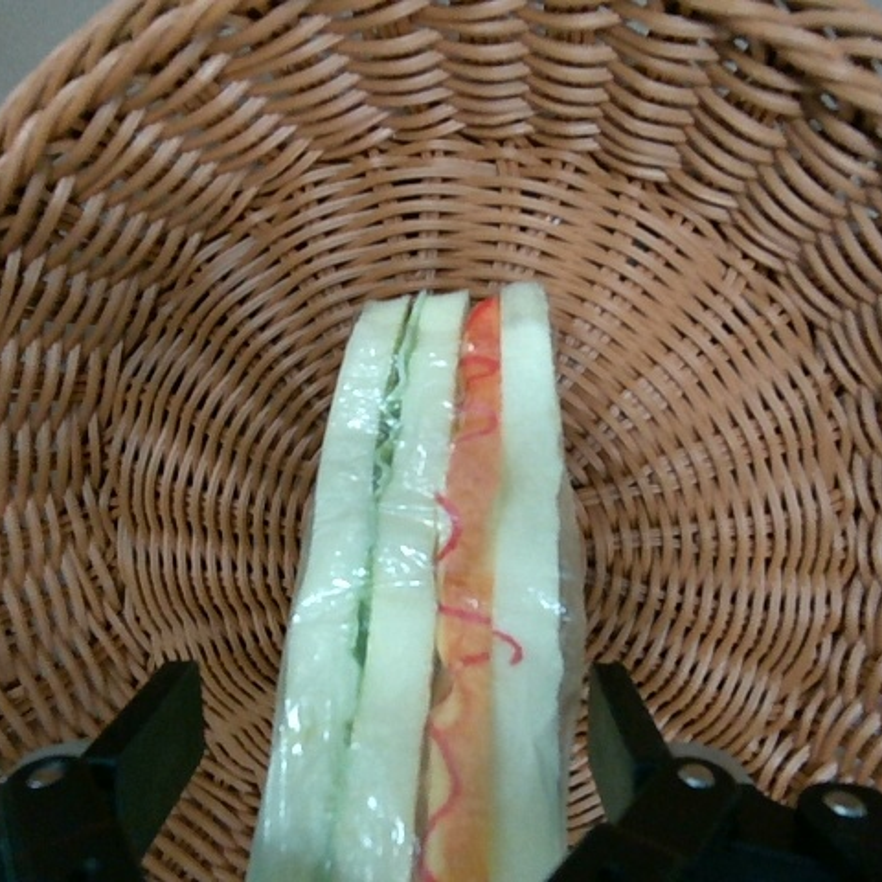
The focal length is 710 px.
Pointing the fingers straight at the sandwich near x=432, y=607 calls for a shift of 8 mm to the right and 29 mm up.
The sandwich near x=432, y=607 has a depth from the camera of 131 mm.
